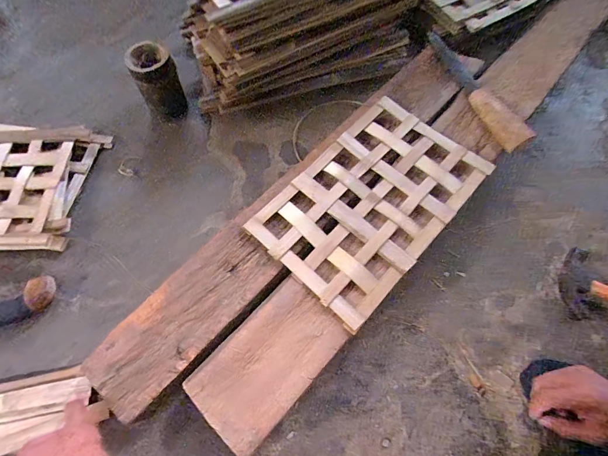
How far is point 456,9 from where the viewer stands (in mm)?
652

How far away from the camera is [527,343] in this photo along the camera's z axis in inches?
19.06

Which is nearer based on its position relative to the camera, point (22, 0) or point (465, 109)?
point (465, 109)

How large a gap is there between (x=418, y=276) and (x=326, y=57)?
1.458 ft

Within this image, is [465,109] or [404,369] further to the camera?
[465,109]

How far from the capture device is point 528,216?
0.55 meters

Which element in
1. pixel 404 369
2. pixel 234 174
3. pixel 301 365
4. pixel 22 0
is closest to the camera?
pixel 301 365

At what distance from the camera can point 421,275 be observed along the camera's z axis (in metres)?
0.51

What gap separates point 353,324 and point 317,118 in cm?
42.2

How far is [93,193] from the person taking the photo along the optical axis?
0.59 meters

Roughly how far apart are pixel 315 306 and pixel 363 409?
15.8cm

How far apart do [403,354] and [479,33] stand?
677mm

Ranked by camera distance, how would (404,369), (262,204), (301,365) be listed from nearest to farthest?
(301,365)
(404,369)
(262,204)

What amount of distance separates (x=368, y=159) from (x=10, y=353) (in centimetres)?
60.8

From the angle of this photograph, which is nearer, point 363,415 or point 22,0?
point 363,415

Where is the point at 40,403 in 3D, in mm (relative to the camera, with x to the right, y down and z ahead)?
(-358, 238, 444)

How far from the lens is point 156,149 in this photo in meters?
0.61

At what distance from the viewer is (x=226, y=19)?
510 mm

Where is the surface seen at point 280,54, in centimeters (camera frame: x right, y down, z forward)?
(-4.1, -30.9, 58.1)

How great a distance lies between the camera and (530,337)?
0.49 metres

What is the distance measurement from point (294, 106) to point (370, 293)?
1.322 ft

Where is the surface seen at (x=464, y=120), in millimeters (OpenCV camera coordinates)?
(277, -186, 565)

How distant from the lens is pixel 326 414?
45.0cm
